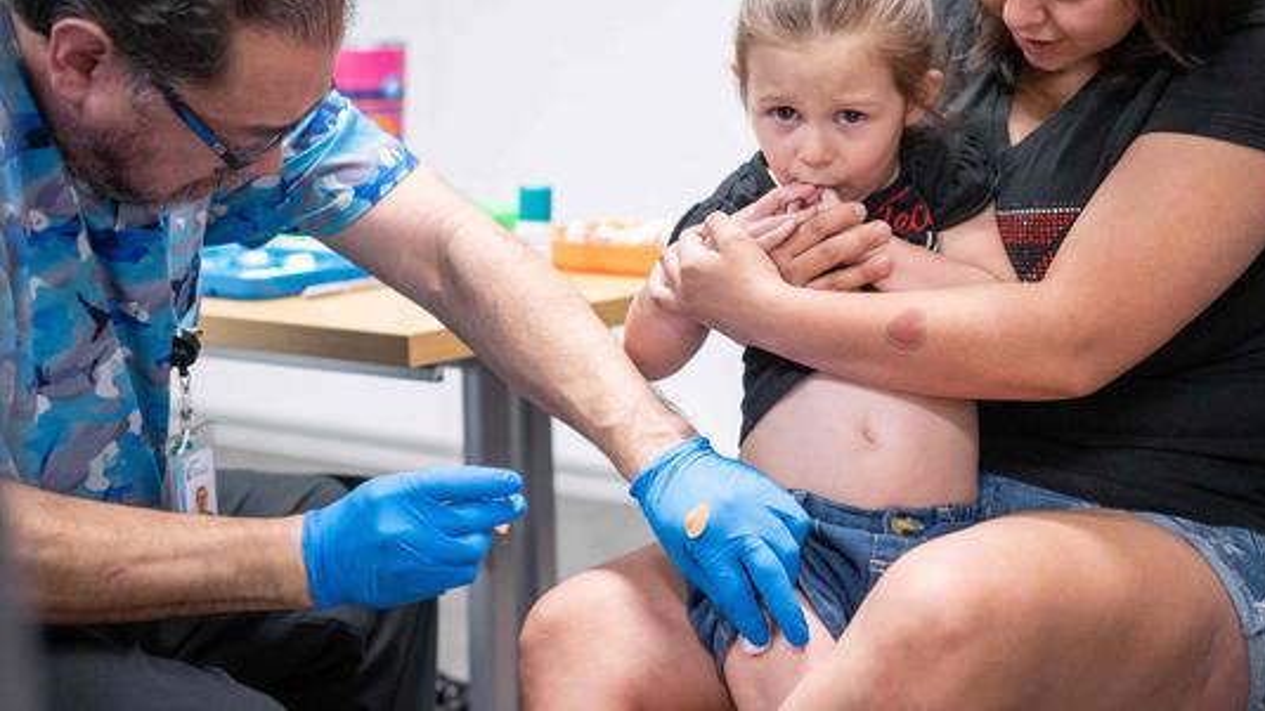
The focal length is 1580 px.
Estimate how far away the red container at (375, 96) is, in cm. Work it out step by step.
Endpoints: (399, 42), (399, 138)
Actual span ≈ 14.4 cm
Span in pixels = 138 − 42 = 96 px
Depth = focal length × actual span / span in pixels = 1580 × 14.4 / 96 = 237.0 cm
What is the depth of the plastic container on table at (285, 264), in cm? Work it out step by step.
Endpoints: (200, 291), (361, 268)
Actual span ≈ 19.7 cm
Span in pixels = √((361 − 200)² + (291 − 268)²) = 163 px
Depth = focal length × actual span / span in pixels = 1580 × 19.7 / 163 = 191.0 cm
